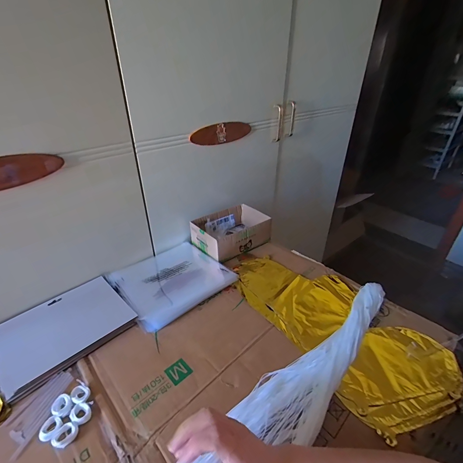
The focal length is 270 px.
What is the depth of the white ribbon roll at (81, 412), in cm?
36.3
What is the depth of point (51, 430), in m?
0.34
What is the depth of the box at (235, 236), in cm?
70.7
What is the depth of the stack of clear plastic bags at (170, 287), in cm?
59.5
